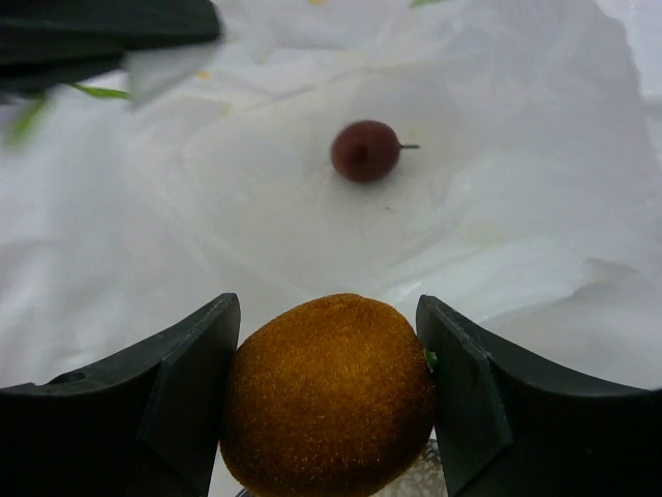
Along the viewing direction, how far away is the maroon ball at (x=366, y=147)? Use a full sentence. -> From where the picture was taken, the maroon ball at (x=366, y=147) is about 37.4 centimeters away.
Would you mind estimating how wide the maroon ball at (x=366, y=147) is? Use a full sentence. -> In reality, the maroon ball at (x=366, y=147) is 6.5 centimeters wide.
